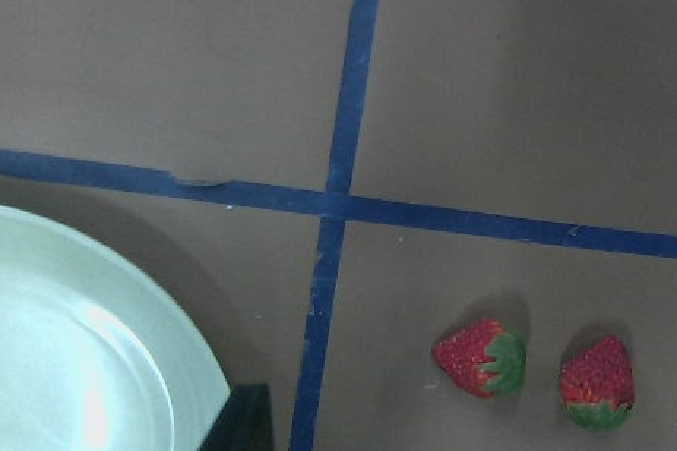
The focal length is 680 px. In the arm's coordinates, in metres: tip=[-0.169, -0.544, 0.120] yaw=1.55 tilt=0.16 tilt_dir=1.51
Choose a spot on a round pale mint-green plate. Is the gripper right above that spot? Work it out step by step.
Round pale mint-green plate: at (84, 382)
Going straight down, the gripper lands at: (410, 265)
Gap right in the picture ≈ -0.129 m
Gap up in the picture ≈ -0.039 m
Picture right, in the arm's axes = (cos(yaw), sin(yaw)) = (cos(1.55), sin(1.55)) = (0.021, 1.000)
Picture up, in the arm's axes = (-sin(yaw), cos(yaw)) = (-1.000, 0.021)
Move = gap right × picture right + gap up × picture up = -0.129 × (0.021, 1.000) + (-0.039) × (-1.000, 0.021) = (0.036, -0.130) m
New position = tip + move = (-0.169, -0.544) + (0.036, -0.130) = (-0.133, -0.674) m
Distance to move = √(0.036² + (-0.130)²) = 0.135 m
Lined up (within 0.02 m)? 0.135 ≥ 0.02, so no
